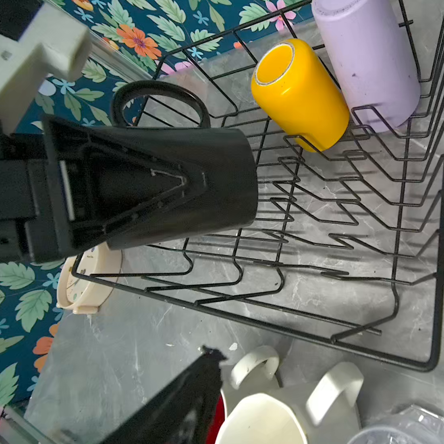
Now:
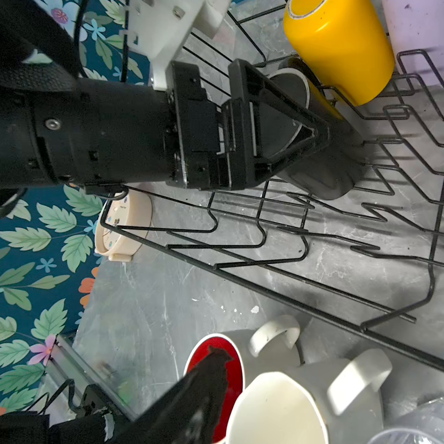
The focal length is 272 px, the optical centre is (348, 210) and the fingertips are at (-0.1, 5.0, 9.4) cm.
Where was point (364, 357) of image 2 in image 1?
[337, 369]
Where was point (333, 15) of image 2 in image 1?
[294, 83]
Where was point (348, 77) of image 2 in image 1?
[312, 127]
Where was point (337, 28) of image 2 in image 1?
[297, 92]
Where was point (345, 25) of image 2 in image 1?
[304, 90]
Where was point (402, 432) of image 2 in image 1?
[377, 432]
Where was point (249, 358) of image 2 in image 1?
[230, 391]
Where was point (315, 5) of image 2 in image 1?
[277, 76]
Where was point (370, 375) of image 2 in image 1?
[343, 383]
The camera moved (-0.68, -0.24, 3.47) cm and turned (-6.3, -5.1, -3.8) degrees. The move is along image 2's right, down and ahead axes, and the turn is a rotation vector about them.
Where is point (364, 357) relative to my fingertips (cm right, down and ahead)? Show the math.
Match in image 1: (337, 369)
Lens distortion: small, but non-square pixels can throw off triangulation
Estimated depth ≈ 17.2 cm
Right of the camera ≈ 1.0 cm
Down from the camera ≈ 8.7 cm
From the fingertips = (right, down, depth) - fingertips = (1.0, 8.7, 17.2) - (-0.1, 5.0, 9.4) = (1.1, 3.7, 7.8) cm
Between the fingers? no
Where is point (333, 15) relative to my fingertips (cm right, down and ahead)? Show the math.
Match in image 1: (294, 83)
Lens distortion: small, but non-square pixels can throw off triangulation
Estimated depth ≈ 22.1 cm
Right of the camera ≈ -1.3 cm
Down from the camera ≈ -14.9 cm
From the fingertips = (right, down, depth) - fingertips = (-1.3, -14.9, 22.1) - (-0.1, 5.0, 9.4) = (-1.2, -19.9, 12.7) cm
Between the fingers? no
